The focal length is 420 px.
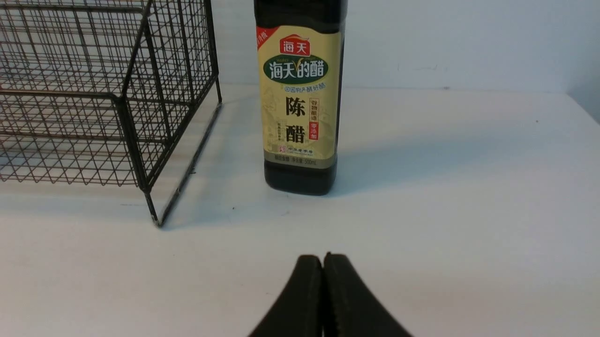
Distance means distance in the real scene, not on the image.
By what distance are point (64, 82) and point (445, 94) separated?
512mm

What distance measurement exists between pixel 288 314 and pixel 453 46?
1.774ft

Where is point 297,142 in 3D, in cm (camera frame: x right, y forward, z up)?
(-1.0, 36.8, 3.0)

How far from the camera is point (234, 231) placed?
363mm

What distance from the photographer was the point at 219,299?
0.307 meters

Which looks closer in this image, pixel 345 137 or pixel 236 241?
pixel 236 241

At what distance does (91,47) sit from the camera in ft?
1.888

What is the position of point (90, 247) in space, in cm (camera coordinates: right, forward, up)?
(-17.8, 34.8, -5.8)

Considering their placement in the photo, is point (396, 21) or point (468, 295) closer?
point (468, 295)

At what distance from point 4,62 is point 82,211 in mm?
354

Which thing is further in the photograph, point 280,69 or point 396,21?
point 396,21

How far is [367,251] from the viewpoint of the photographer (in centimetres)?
34.5

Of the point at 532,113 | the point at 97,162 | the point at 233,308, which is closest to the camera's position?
the point at 233,308

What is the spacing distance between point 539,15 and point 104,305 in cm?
55.8

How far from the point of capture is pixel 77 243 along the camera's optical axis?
1.154 ft

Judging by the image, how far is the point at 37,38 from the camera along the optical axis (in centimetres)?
56.2

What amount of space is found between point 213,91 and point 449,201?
339mm

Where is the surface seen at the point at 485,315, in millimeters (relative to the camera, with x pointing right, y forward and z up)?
(123, 297, -97)

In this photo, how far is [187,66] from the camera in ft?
1.482

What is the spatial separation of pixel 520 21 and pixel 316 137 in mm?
342

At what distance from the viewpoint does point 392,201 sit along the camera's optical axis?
39.5 centimetres

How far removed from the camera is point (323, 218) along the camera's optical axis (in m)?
0.377

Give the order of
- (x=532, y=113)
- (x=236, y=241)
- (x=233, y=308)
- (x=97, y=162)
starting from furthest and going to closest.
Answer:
(x=532, y=113)
(x=97, y=162)
(x=236, y=241)
(x=233, y=308)
